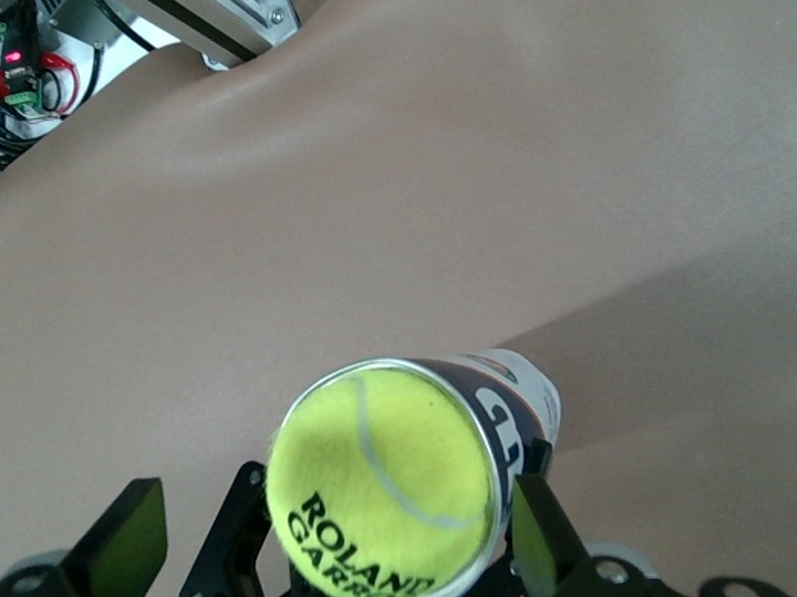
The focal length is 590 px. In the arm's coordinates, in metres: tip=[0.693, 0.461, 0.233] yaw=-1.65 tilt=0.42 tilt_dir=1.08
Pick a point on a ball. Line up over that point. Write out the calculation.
Ball: at (380, 493)
Going straight down, the gripper lands at: (339, 485)
Offset right in the picture ≈ 0.013 m
Offset up in the picture ≈ -0.001 m
Picture right, in the arm's axes = (cos(yaw), sin(yaw)) = (cos(-1.65), sin(-1.65)) = (-0.079, -0.997)
Picture up, in the arm's axes = (-sin(yaw), cos(yaw)) = (0.997, -0.079)
Move = offset right · picture right + offset up · picture up = 0.013 · (-0.079, -0.997) + (-0.001) · (0.997, -0.079) = (-0.002, -0.013) m
New position = tip + move = (0.693, 0.461) + (-0.002, -0.013) = (0.691, 0.448) m
Distance to move = √((-0.002)² + (-0.013)²) = 0.013 m
Already lined up (within 0.02 m)? 0.013 < 0.02, so yes
